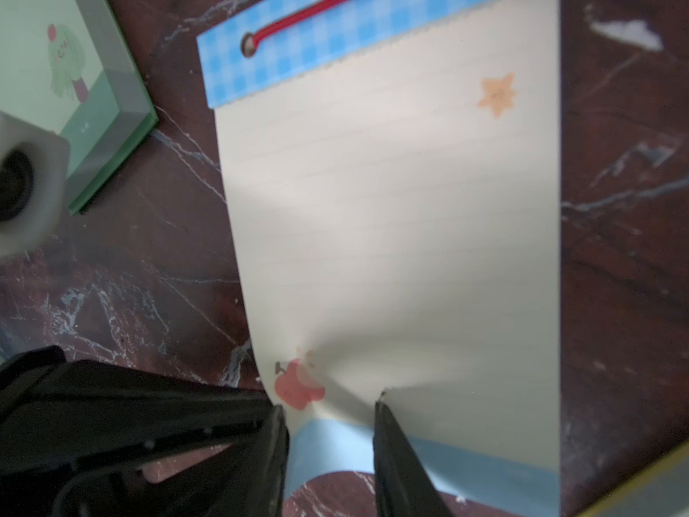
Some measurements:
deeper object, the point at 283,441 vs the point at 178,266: point at 178,266
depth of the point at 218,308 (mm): 134
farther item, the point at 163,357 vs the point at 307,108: point at 163,357
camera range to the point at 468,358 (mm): 92
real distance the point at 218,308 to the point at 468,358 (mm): 106
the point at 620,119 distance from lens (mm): 72
